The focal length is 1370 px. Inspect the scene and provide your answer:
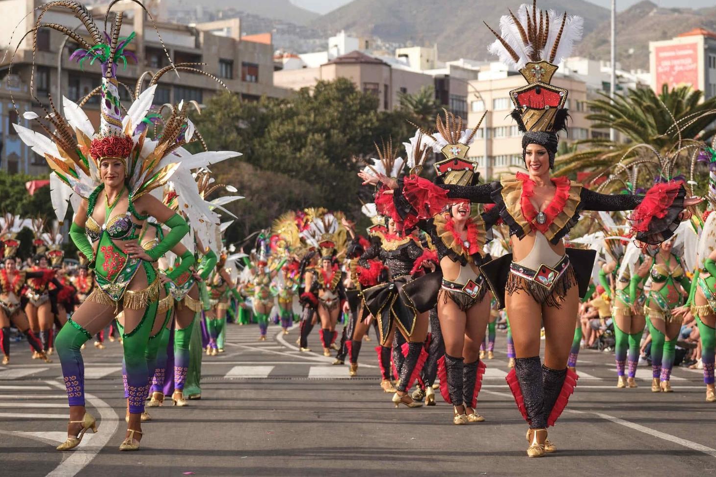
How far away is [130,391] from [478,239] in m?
4.01

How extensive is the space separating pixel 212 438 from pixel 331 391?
522 cm

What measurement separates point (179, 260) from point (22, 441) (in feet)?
9.82

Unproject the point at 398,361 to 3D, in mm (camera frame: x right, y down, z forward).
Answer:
(456, 1377, 15361)

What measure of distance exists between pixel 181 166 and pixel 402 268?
182 inches

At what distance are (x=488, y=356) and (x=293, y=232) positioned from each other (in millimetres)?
9969

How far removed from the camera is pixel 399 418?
12794 millimetres

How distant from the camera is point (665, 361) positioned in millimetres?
16261

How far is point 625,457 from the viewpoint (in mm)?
9779

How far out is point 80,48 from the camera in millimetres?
11688

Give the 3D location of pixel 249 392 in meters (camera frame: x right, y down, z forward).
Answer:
(-1.27, 1.79, 15.93)

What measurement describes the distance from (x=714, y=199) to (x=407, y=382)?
3.86m

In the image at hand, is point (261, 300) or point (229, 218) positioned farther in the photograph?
point (229, 218)

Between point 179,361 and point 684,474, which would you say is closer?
point 684,474

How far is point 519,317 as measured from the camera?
10129 millimetres

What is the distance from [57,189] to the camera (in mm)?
11262

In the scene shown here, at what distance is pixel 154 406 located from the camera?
1383 centimetres

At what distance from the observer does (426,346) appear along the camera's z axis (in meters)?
14.7

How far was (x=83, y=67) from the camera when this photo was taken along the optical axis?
12.7m

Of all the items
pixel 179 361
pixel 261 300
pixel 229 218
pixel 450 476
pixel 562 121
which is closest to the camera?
pixel 450 476

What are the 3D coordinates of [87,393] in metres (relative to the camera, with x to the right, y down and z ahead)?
(-3.11, 1.78, 15.75)

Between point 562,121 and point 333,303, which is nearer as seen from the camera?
point 562,121

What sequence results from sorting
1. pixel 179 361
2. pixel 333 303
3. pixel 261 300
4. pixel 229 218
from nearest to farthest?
pixel 179 361, pixel 333 303, pixel 261 300, pixel 229 218
